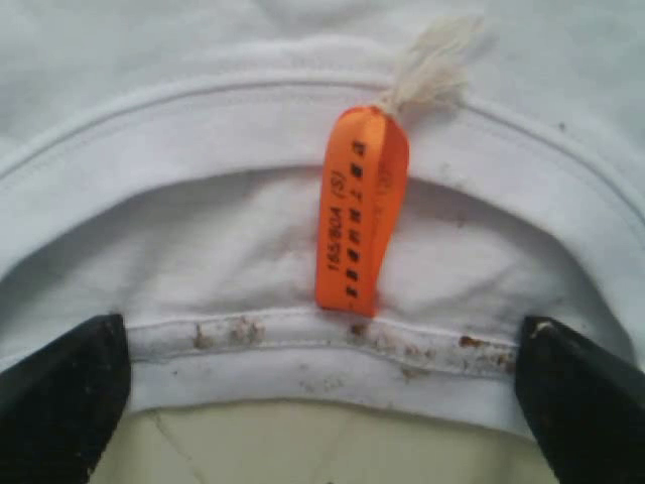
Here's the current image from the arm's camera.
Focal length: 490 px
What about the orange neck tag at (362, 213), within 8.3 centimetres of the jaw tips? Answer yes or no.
yes
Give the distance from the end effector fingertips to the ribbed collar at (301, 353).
Close to 0.9 centimetres.
